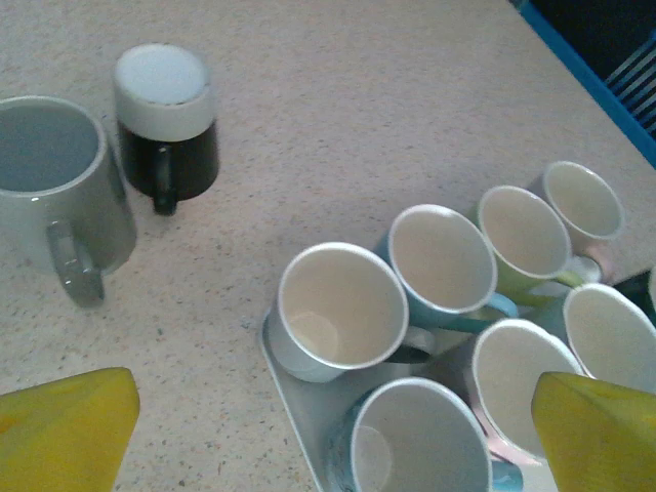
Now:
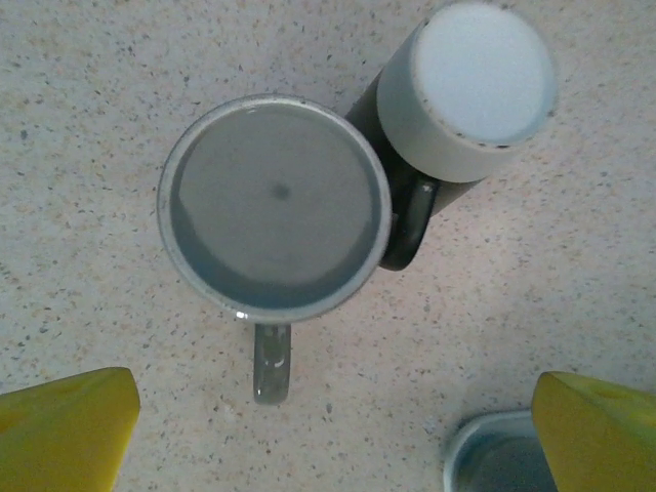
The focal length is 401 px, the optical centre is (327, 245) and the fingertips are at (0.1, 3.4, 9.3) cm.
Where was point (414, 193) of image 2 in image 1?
[155, 156]
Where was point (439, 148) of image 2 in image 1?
[146, 116]
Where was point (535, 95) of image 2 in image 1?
[195, 78]
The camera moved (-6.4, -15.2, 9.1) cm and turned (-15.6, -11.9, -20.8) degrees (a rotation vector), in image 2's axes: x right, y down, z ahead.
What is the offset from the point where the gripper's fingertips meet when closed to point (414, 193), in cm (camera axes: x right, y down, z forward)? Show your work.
Match in image 1: (155, 156)
Lens distortion: small
With the camera's turn undone = (155, 156) rotated by (15.6, 11.9, 20.8) degrees = (296, -4)
Shift in y = -4 - 193 = -197 px
Pixels from centre = -4 - 245 = -249 px
Depth = (focal length · move down - pixels from centre · move ahead) / shift = (401 · (-15.2) - (-249) · 9.1) / (-197) = (-6095.2 - (-2265.9)) / (-197) = -3829.3 / (-197) = 19.4 cm
Right of the camera = (x - centre x) · depth / focal length = (414 - 327) · 19.4 / 401 = 4.2 cm
Down from the camera = (y - centre y) · depth / focal length = (193 - 245) · 19.4 / 401 = -2.5 cm
From the fingertips = (right, down, depth) - fingertips = (4.2, -2.5, 19.4) - (0.1, 3.4, 9.3) = (4.1, -5.9, 10.1) cm
Between the fingers? no
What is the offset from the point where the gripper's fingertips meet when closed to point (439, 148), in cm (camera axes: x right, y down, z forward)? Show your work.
Match in image 1: (146, 116)
Lens distortion: small
With the camera's turn undone = (146, 116) rotated by (15.6, 11.9, 20.8) degrees = (300, -54)
Shift in y = -54 - 148 = -202 px
Pixels from centre = -54 - 245 = -299 px
Depth = (focal length · move down - pixels from centre · move ahead) / shift = (401 · (-15.2) - (-299) · 9.1) / (-202) = (-6095.2 - (-2720.9)) / (-202) = -3374.3 / (-202) = 16.7 cm
Right of the camera = (x - centre x) · depth / focal length = (439 - 327) · 16.7 / 401 = 4.7 cm
Down from the camera = (y - centre y) · depth / focal length = (148 - 245) · 16.7 / 401 = -4.0 cm
From the fingertips = (right, down, depth) - fingertips = (4.7, -4.0, 16.7) - (0.1, 3.4, 9.3) = (4.6, -7.4, 7.4) cm
Between the fingers? no
